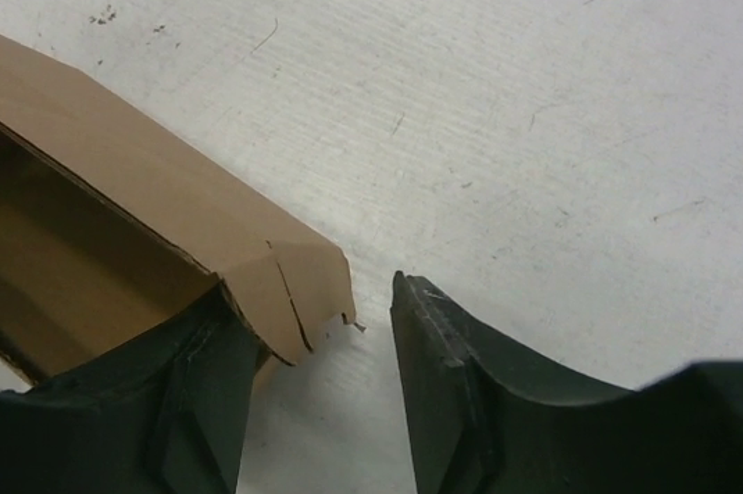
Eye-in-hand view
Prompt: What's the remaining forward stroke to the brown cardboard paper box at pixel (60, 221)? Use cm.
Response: 4.1

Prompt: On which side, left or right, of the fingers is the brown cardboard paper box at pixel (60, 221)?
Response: left

